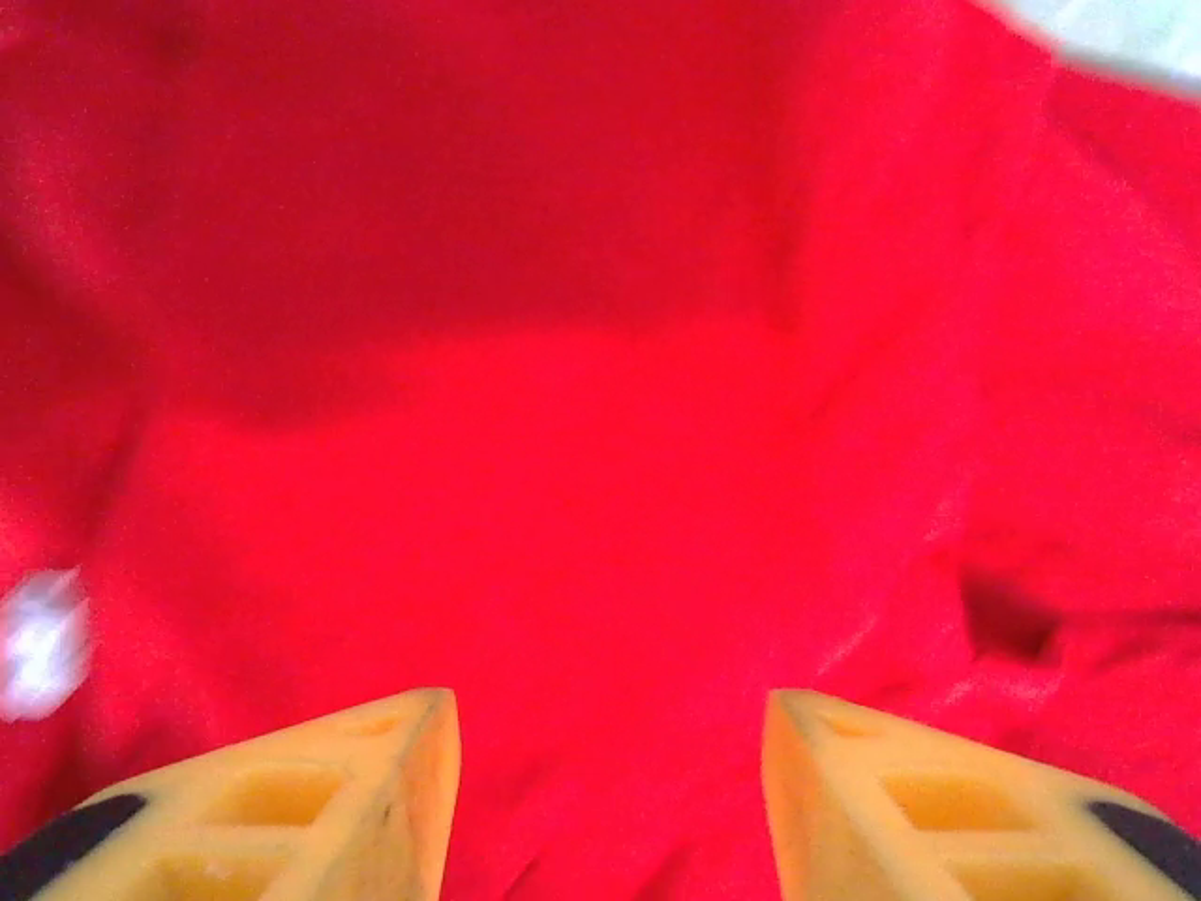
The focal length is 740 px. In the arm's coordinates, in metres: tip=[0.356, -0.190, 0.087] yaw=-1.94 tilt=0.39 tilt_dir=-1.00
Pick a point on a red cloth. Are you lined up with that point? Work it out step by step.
Red cloth: at (614, 370)
Spot straight below the gripper: (537, 530)
Error right in the picture ≈ 0.016 m
Error up in the picture ≈ 0.034 m
Picture right, in the arm's axes = (cos(yaw), sin(yaw)) = (cos(-1.94), sin(-1.94)) = (-0.361, -0.933)
Picture up, in the arm's axes = (-sin(yaw), cos(yaw)) = (0.933, -0.361)
Move = error right * picture right + error up * picture up = 0.016 * (-0.361, -0.933) + 0.034 * (0.933, -0.361) = (0.026, -0.027) m
Target = tip + move = (0.356, -0.190) + (0.026, -0.027) = (0.382, -0.217) m
Distance to move = sqrt(0.026^2 + (-0.027)^2) = 0.037 m
Lined up (within 0.02 m)? 0.037 >= 0.02, so no
